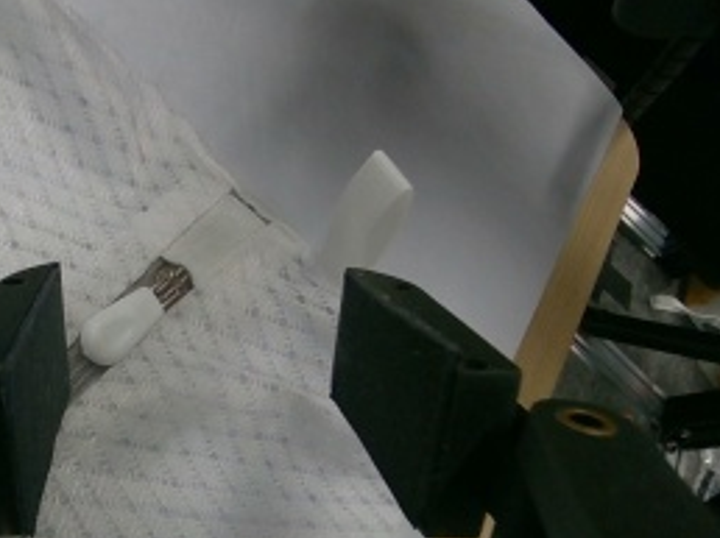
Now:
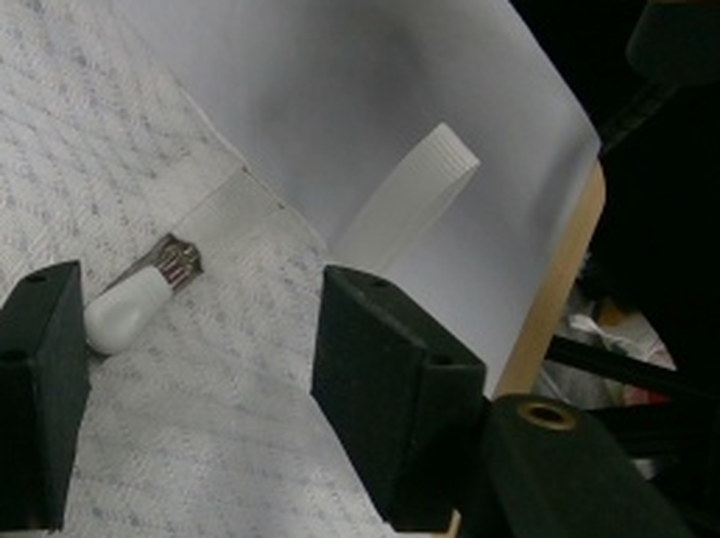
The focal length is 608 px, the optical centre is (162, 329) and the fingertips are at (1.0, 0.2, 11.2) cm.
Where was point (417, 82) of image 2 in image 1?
[420, 74]
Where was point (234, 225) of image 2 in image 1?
[221, 244]
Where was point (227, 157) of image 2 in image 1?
[215, 181]
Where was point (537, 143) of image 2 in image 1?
[553, 116]
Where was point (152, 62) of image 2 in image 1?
[144, 97]
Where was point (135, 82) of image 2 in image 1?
[130, 117]
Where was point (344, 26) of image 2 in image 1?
[344, 29]
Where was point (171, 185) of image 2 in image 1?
[161, 213]
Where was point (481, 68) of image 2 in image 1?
[487, 51]
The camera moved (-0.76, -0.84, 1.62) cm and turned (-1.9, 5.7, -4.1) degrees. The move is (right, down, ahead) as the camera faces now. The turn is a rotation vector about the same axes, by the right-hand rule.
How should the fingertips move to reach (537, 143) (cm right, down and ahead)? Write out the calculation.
Match in image 1: (553, 116)
Lens distortion: small
With the camera's turn undone = (553, 116) rotated by (1.9, -5.7, 4.1) degrees = (490, 131)
Shift in x = 490 − 537 = -47 px
Pixels from centre = 490 − 162 = 328 px
Depth = (focal length × move right − pixels from centre × move ahead) / shift = (608 × (-0.76) − 328 × 1.62) / (-47) = (-462.08 − 531.36) / (-47) = -993.44 / (-47) = 21.1 cm
Right of the camera ≈ 13.2 cm
Down from the camera ≈ -6.5 cm
From the fingertips = (right, down, depth) − fingertips = (13.2, -6.5, 21.1) − (1.0, 0.2, 11.2) = (12.2, -6.7, 9.9) cm
Between the fingers? no
